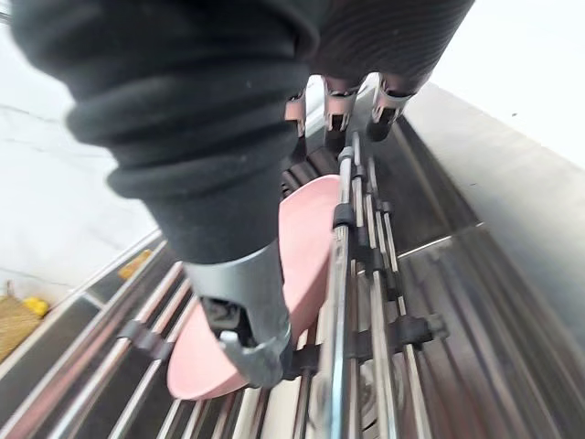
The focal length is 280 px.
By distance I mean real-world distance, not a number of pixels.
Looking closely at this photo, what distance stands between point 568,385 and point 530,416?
0.03 meters

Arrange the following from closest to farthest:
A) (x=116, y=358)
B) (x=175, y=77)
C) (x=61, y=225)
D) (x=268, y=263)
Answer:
(x=175, y=77) → (x=268, y=263) → (x=116, y=358) → (x=61, y=225)

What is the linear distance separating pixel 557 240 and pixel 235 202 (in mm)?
124

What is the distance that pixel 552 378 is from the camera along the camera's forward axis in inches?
3.81

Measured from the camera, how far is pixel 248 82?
4.6 centimetres

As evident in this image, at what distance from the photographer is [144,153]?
0.152ft

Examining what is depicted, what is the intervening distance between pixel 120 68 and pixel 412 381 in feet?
0.33

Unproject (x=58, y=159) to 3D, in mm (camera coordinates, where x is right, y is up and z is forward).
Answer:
(-404, 127, 491)

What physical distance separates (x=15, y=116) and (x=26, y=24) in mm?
586

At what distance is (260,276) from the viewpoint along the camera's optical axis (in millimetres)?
65

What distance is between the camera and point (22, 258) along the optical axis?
0.60 meters

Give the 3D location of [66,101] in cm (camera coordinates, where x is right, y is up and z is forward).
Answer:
(-35.2, 20.7, 43.9)

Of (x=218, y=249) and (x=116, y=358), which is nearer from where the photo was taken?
(x=218, y=249)

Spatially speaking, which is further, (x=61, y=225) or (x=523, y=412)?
(x=61, y=225)

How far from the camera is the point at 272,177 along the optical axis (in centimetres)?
5.6

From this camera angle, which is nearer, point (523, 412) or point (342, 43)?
point (342, 43)

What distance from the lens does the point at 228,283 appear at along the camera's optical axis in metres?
0.06

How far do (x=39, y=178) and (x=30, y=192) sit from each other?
0.130ft

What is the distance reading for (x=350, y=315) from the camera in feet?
0.29

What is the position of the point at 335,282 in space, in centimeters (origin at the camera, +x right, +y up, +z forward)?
(1.7, -1.8, 9.7)

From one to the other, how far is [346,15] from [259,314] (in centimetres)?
7.2

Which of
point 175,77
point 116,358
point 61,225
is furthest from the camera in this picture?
point 61,225

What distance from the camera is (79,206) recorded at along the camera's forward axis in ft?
1.79
